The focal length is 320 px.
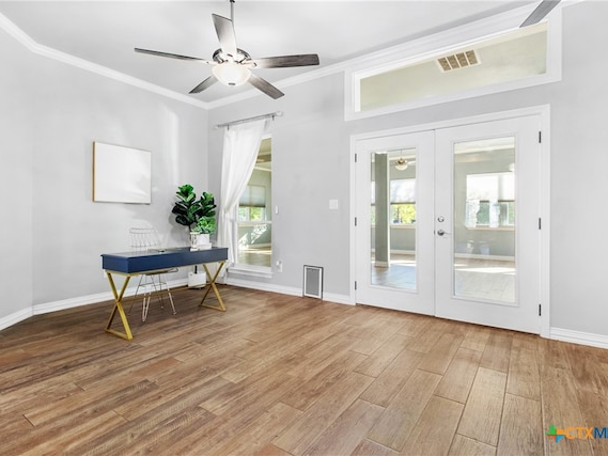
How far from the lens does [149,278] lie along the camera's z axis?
4.60 m

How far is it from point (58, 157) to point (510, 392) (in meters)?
4.88

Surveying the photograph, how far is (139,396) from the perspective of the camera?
1.93m

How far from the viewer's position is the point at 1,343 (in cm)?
272

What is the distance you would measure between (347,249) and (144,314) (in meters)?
2.47

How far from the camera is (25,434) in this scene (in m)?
1.58

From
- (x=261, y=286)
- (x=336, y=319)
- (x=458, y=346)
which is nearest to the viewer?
(x=458, y=346)

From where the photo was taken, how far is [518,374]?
2282 millimetres

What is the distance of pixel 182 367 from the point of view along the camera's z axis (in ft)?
7.62

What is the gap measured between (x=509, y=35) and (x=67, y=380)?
15.6 feet

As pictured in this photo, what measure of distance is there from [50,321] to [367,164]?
392cm

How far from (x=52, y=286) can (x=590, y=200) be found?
18.1 feet

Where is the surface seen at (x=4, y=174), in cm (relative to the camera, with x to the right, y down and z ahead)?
(-299, -53, 311)

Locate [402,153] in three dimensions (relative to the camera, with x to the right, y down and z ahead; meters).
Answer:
(1.13, -0.86, 3.74)

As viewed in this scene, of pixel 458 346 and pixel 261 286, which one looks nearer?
pixel 458 346

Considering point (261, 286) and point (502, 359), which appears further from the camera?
point (261, 286)

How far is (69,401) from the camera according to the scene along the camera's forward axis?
187 centimetres

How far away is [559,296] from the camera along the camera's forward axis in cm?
294

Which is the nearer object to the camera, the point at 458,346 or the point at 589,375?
the point at 589,375

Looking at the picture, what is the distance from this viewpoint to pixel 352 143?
402 cm

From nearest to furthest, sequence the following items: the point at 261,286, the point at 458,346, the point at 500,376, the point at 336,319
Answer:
the point at 500,376
the point at 458,346
the point at 336,319
the point at 261,286

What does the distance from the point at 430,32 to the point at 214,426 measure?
396cm

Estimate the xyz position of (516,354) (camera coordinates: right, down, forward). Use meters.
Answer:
(1.70, 1.01, 2.62)
